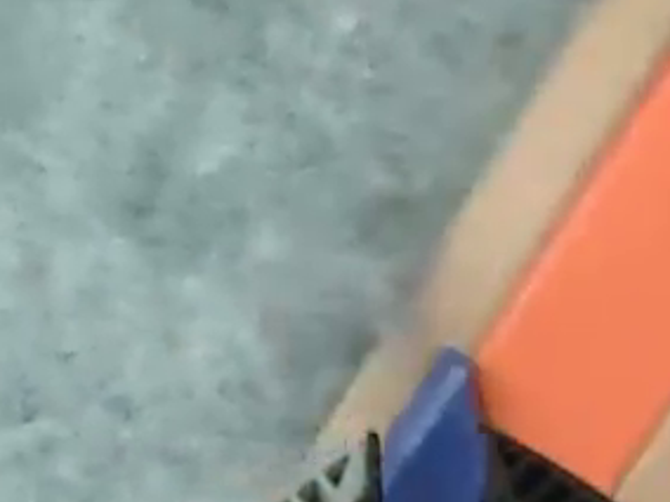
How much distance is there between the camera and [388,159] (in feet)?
0.474

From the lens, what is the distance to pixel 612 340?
0.449ft

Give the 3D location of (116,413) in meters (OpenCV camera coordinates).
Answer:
(-0.029, 0.022, 0.146)

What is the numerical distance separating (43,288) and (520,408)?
6.4 centimetres

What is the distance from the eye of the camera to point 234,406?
14.6 cm

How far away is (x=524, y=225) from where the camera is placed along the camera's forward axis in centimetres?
13.9

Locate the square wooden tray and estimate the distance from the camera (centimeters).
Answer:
[557,128], 13.8 centimeters

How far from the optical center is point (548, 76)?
0.144 m

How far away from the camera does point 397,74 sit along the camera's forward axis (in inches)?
5.66

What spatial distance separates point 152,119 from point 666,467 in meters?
0.082

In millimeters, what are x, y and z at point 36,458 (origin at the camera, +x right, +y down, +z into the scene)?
(-39, 28, 147)

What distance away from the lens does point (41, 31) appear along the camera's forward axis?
0.143 m

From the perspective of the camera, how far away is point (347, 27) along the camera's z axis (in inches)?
5.65

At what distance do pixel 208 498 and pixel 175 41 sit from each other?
0.060 m

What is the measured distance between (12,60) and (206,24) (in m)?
0.024
